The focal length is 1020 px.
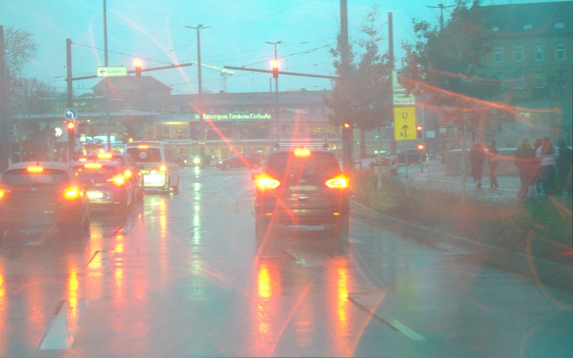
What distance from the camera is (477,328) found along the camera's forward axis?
26.4m

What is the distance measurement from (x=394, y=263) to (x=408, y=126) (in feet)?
11.7

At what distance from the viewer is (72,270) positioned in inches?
742

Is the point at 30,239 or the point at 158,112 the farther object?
the point at 158,112

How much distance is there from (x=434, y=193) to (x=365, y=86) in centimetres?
333

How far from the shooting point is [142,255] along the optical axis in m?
51.4

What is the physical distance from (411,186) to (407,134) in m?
1.37

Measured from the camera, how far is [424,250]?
26749 mm

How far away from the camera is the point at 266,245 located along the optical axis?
62.1 feet

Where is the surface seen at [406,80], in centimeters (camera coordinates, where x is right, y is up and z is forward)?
(318, 247, 2680)

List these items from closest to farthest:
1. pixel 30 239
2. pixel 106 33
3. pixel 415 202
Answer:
pixel 30 239, pixel 415 202, pixel 106 33

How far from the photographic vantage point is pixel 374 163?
26.9 m

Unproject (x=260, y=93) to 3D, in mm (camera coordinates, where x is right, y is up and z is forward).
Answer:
(-644, 2159, 27069)

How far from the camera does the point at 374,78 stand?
32.2 m

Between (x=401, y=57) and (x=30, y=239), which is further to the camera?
(x=401, y=57)

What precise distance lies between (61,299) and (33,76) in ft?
109

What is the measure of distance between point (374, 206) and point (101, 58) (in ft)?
89.1

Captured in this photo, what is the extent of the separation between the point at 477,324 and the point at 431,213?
3075mm

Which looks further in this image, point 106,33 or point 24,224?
point 106,33

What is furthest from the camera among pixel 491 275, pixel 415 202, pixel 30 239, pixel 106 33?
pixel 106 33

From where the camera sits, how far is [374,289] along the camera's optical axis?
26842mm

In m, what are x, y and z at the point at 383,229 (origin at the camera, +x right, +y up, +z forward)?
(2.61, -1.41, 26.91)

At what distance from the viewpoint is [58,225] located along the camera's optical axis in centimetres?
1888
